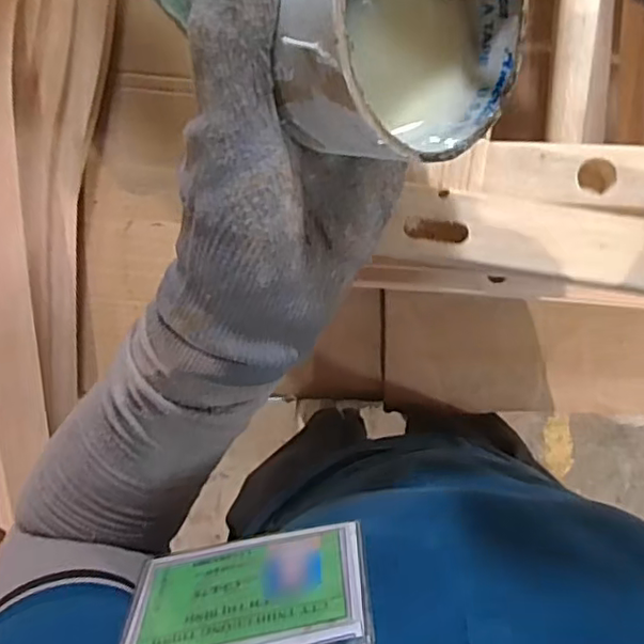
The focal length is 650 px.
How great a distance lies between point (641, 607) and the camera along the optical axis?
249 mm

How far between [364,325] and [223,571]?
411 mm

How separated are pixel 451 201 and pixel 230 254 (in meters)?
0.123

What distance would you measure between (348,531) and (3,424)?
0.278 meters

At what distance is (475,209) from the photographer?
0.281 meters

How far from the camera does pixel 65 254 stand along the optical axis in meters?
0.591

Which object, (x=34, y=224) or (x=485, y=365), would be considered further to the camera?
(x=485, y=365)

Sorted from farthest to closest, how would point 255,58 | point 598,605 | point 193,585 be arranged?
point 193,585
point 598,605
point 255,58

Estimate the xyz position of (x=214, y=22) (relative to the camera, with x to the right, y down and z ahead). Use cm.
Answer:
(-2.8, -7.9, 17.1)

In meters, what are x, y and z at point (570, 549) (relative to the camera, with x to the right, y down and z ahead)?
(0.106, 0.097, 0.272)

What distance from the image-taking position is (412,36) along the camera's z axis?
221mm

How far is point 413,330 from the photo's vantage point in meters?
0.670

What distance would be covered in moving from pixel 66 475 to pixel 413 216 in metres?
0.198

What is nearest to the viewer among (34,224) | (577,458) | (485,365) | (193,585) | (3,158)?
(193,585)

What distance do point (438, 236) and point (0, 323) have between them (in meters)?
0.315

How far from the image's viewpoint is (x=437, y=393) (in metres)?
0.674

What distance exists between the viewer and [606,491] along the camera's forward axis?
1.418m

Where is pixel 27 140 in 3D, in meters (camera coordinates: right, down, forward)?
(-0.234, -0.145, 0.527)

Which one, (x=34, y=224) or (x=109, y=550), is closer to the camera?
(x=109, y=550)

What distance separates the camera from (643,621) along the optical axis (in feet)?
0.803

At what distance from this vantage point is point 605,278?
27.7cm

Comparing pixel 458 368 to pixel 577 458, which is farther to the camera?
pixel 577 458

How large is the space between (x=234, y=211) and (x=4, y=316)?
32.0 cm
